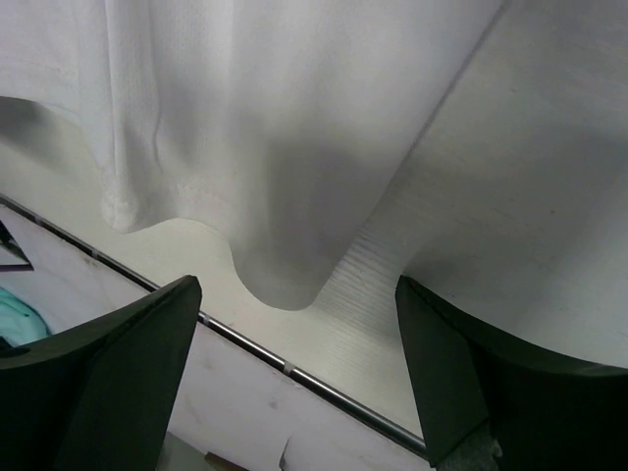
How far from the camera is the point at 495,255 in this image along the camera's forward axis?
0.386 ft

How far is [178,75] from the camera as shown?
4.82 inches

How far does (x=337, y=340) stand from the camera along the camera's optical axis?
19.9 centimetres

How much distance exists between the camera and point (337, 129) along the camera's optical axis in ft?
0.368

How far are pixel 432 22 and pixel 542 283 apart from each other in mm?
82

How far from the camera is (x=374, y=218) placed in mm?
130

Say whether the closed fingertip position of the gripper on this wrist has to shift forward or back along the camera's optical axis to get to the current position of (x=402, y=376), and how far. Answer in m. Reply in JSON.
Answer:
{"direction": "forward", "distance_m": 0.045}

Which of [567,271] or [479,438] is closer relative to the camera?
[479,438]

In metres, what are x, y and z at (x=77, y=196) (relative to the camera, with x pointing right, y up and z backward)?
(-0.140, 0.026, -0.225)

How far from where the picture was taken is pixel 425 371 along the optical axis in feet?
0.358

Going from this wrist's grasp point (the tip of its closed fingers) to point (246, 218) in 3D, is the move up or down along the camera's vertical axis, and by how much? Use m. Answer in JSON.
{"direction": "up", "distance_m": 0.026}

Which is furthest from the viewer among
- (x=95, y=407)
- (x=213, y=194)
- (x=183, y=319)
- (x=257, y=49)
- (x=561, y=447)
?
(x=213, y=194)

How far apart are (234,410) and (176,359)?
1.025ft

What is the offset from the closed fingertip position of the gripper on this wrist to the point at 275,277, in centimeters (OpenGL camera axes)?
(-1.2, -0.1, -3.5)

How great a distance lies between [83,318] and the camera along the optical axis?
417mm

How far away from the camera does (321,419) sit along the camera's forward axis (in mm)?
287

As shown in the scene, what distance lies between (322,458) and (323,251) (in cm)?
29.4

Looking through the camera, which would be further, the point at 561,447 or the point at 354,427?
the point at 354,427

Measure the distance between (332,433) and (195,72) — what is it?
0.274m

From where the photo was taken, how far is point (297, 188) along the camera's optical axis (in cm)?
13.7

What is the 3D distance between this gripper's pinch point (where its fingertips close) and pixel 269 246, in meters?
0.028

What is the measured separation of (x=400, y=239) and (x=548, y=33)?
7.1 cm

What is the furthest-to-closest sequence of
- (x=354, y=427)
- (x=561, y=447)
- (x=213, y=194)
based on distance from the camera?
1. (x=354, y=427)
2. (x=213, y=194)
3. (x=561, y=447)

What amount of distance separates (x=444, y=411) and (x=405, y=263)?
0.184 feet

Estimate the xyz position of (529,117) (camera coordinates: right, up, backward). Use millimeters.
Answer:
(49, 28, -87)

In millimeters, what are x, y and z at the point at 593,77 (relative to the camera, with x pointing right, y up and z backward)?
(56, 33, -77)
